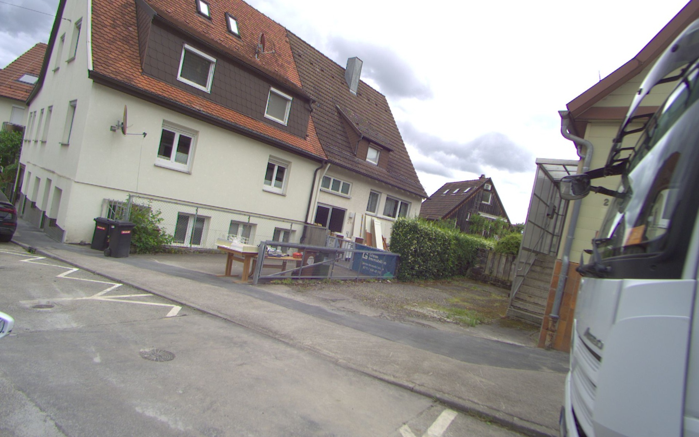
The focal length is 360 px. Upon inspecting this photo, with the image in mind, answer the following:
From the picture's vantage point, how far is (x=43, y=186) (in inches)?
528

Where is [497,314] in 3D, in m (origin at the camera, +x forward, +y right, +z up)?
(9.43, 3.83, -2.18)

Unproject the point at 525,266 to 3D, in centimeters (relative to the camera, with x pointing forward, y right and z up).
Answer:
(950, 461, -96)

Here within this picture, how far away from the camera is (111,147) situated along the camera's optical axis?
10853 millimetres

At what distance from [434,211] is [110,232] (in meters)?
33.1

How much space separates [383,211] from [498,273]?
7.52 metres

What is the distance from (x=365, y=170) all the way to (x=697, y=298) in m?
18.4

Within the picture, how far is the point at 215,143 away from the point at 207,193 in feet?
5.91

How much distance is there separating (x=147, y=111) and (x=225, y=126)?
253cm

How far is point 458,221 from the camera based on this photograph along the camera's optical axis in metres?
37.1

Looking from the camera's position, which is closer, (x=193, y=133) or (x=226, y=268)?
(x=226, y=268)

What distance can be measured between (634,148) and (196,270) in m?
8.76

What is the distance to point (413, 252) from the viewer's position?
13.0 meters

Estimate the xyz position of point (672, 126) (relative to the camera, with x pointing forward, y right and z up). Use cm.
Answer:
(187, 167, 51)

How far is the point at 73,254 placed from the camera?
906cm

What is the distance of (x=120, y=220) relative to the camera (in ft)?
30.9

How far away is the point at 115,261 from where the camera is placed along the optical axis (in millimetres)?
8750

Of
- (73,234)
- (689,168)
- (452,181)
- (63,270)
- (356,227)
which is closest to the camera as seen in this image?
(689,168)

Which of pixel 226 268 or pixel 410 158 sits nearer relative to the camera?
pixel 226 268

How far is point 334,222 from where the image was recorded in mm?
19326

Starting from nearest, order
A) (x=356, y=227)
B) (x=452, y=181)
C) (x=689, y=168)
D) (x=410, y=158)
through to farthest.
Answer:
(x=689, y=168) < (x=356, y=227) < (x=410, y=158) < (x=452, y=181)

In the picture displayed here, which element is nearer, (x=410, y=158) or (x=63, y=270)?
(x=63, y=270)

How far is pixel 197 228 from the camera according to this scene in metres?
11.2
